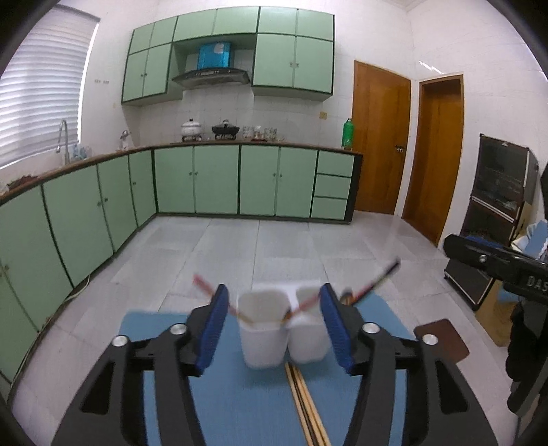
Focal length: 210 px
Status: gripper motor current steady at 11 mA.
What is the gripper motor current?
The gripper motor current is 11 mA.
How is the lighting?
Bright and fairly even
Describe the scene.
A kitchen with green cabinets and white walls fills the background. In front, white containers holding slim objects stand on a blue surface, with a few long, thin items lying nearby. Black gripper parts show at the bottom and right edges.
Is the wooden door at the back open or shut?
The wooden door at the back is shut.
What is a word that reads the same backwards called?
A palindrome
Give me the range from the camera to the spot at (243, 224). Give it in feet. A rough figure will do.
7 ft.
